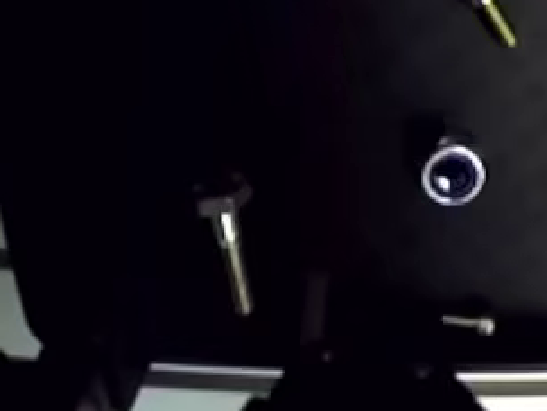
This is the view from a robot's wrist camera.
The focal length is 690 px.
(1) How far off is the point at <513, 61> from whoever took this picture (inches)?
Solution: 7.1
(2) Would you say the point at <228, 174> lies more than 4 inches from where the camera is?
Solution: yes
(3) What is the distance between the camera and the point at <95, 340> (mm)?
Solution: 144
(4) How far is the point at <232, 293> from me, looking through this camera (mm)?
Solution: 224
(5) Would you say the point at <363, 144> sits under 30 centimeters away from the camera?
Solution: yes
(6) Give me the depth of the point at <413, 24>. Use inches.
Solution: 7.1
